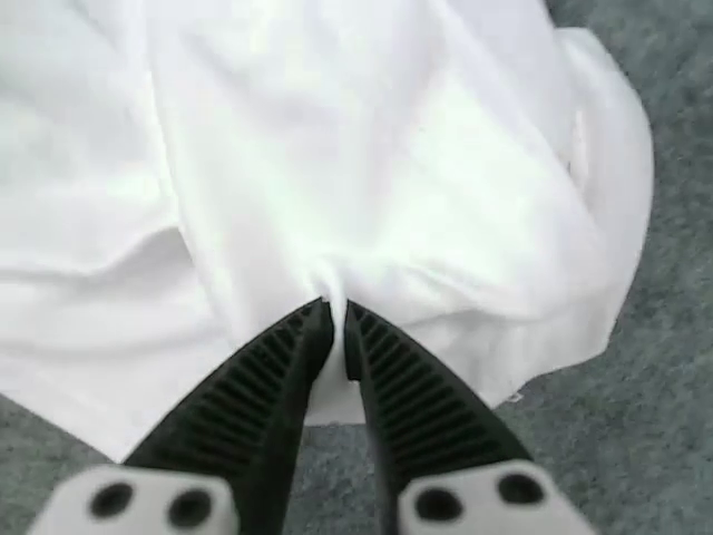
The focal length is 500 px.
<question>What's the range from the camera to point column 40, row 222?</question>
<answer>14.4 centimetres</answer>
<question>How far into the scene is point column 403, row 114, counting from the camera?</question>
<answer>14.3 centimetres</answer>
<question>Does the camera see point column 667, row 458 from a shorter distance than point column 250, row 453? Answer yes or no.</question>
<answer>no</answer>
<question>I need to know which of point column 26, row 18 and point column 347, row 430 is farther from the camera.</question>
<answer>point column 347, row 430</answer>
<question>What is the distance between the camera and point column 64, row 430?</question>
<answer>17.2 centimetres</answer>
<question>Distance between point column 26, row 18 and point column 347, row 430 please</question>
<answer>15.8 centimetres</answer>
